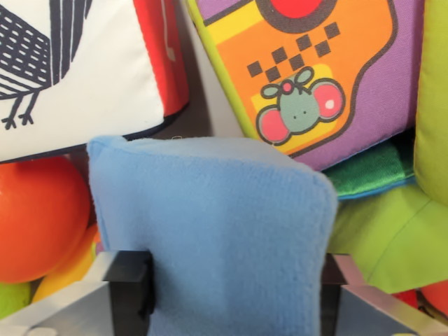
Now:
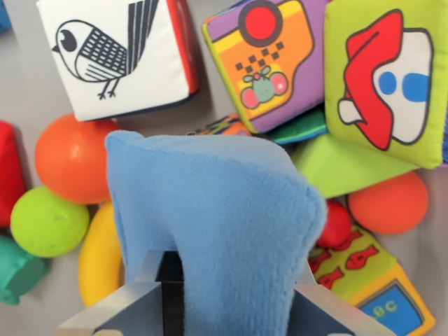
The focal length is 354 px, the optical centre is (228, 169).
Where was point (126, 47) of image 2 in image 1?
[48, 35]
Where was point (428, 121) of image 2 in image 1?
out of view
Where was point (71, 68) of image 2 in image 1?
out of view
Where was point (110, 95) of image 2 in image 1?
[25, 121]
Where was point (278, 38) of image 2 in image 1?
[330, 15]
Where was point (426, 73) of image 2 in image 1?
out of view
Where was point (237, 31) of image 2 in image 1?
[252, 4]
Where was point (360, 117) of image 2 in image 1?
out of view
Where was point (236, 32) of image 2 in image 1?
[249, 5]
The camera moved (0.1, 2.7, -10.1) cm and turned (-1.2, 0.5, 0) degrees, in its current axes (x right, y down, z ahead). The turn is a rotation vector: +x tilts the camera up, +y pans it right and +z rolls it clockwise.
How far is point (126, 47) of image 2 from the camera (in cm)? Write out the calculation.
Same point in image 1: (48, 35)
Lens distortion: small
Corrected for the turn = (48, 35) rotated by (1.2, -0.5, 0) degrees = (43, 26)
Disparity in x = 43 − 126 = -83 px
Pixels from centre = 43 − 228 = -185 px
Depth = (focal length × move right − pixels from centre × move ahead) / disparity = (354 × 0.1 − (-185) × (-10.1)) / (-83) = (35.4 − 1868.5) / (-83) = -1833.1 / (-83) = 22.1 cm
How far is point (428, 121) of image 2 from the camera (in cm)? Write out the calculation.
Same point in image 1: out of view, so can't triangulate
Depth by eye ≈ 15.9 cm
